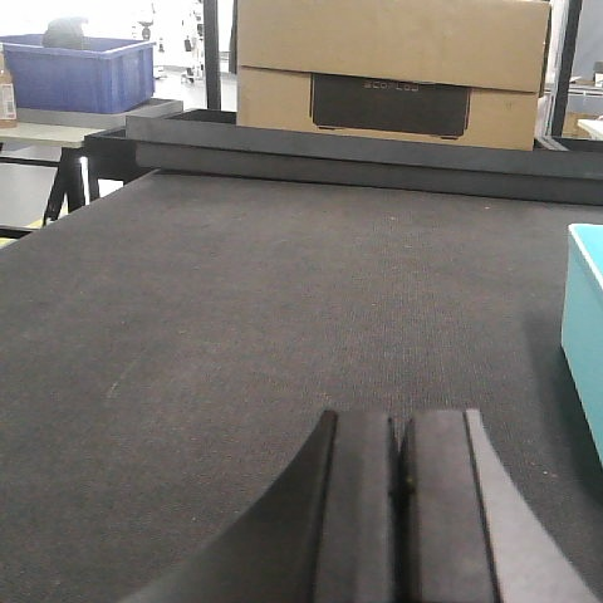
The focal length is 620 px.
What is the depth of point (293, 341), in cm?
49.1
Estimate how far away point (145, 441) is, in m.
0.361
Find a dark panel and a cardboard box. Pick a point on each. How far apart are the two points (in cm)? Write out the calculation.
Dark panel: at (391, 104), depth: about 98.4 cm
Cardboard box: at (391, 35), depth: about 93.8 cm
Offset in the image plane: about 9.0 cm
Depth offset = 98.4 - 93.8 = 4.6 cm
Total distance = sqrt(offset in the image plane^2 + depth offset^2) = sqrt(9.0^2 + 4.6^2) = 10.1 cm
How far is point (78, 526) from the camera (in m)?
0.299
